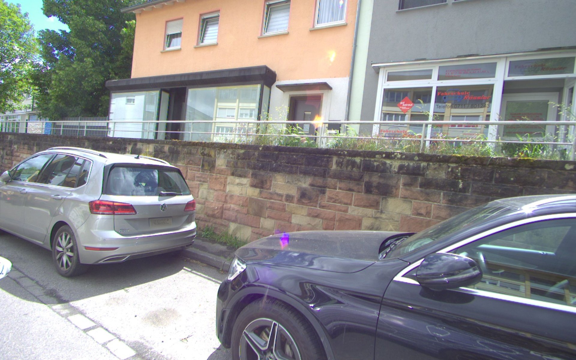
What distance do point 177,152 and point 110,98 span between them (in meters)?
11.1

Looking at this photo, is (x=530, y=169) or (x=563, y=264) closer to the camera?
(x=563, y=264)

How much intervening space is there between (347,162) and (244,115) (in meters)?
6.59

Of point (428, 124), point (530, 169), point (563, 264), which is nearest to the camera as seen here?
point (563, 264)

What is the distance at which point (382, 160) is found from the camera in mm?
4244

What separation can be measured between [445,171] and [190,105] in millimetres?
9704

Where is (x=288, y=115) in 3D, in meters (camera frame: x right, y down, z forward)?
(-0.02, -1.29, 5.42)

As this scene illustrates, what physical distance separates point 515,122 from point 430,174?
1098 millimetres

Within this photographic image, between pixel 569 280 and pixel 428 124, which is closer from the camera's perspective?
pixel 569 280

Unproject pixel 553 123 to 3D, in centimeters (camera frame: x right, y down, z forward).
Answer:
(304, -72, 340)

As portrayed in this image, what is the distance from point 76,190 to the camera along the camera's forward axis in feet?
12.3

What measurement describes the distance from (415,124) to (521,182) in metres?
1.43

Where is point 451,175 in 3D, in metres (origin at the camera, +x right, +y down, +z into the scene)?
(2.06, -0.15, 3.77)

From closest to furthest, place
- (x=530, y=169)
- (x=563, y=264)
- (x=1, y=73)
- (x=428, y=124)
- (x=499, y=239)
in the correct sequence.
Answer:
(x=499, y=239)
(x=563, y=264)
(x=530, y=169)
(x=428, y=124)
(x=1, y=73)

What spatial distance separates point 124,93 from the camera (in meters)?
13.1

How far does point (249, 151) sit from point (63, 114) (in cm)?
1531

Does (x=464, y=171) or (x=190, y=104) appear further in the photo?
(x=190, y=104)

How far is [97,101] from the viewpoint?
51.5 ft

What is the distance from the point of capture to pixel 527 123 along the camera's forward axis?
3.49 meters

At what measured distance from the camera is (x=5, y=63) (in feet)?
63.3

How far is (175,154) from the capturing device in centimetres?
656

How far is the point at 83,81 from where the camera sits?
14.3m

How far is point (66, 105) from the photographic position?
14.4 metres
